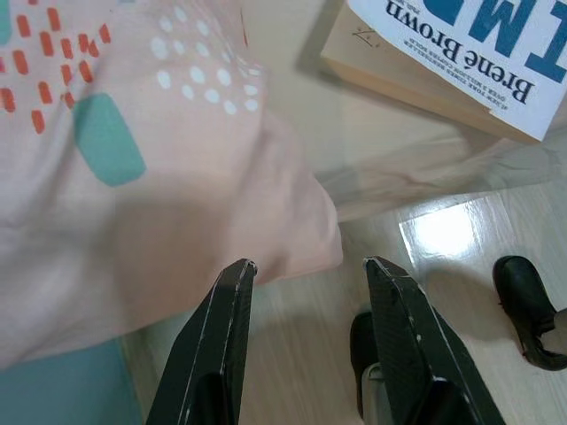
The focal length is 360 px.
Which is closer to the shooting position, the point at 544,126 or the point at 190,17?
the point at 190,17

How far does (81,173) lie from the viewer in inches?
5.89

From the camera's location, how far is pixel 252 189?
0.182m

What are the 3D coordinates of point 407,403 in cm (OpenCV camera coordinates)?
(2.6, 4.0, 7.5)

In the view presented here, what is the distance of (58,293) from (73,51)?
0.106m

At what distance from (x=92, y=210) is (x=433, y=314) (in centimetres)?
14.0

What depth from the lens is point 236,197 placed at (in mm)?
177

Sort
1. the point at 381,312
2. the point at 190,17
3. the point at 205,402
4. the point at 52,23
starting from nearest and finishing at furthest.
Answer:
the point at 205,402 → the point at 381,312 → the point at 52,23 → the point at 190,17

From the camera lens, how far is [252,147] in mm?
176

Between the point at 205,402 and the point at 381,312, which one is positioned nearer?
the point at 205,402

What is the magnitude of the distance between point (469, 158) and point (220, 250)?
0.651 feet

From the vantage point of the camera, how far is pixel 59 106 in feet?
0.475

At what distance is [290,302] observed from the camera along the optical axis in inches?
26.00

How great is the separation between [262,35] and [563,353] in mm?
643

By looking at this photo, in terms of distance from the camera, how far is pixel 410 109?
23.5cm

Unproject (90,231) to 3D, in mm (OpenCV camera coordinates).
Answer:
(-84, 8, 157)

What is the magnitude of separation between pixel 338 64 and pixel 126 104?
0.464ft

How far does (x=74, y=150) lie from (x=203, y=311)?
0.106 m

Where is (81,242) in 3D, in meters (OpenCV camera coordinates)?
(-0.088, 0.012, 0.157)

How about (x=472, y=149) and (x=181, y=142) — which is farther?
(x=472, y=149)

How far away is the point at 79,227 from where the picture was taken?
0.154 m

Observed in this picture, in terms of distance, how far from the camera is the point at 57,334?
0.184m

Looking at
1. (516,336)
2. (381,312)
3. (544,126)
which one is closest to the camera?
(381,312)
